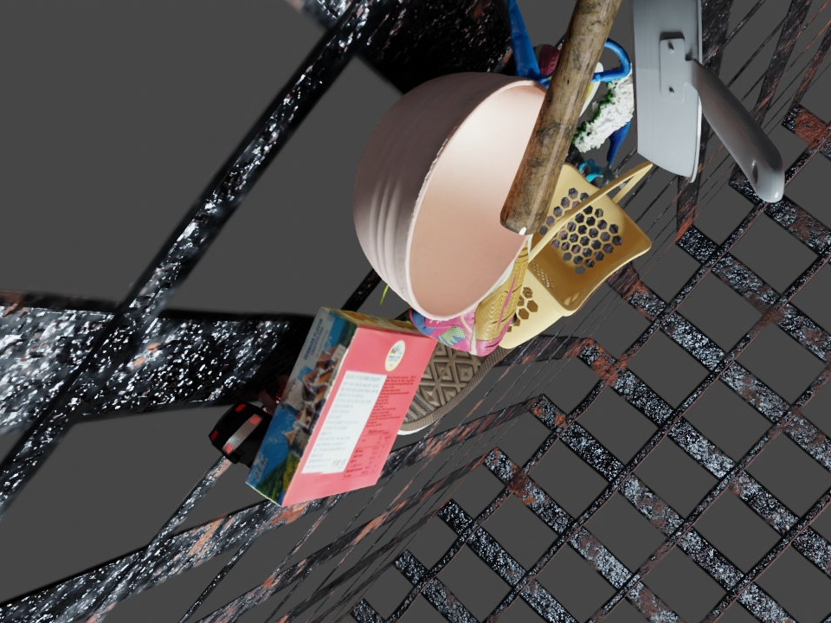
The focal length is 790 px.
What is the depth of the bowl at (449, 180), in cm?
47.3
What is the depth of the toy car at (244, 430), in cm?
60.5
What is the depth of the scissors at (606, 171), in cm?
83.7
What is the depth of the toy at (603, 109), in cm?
77.2
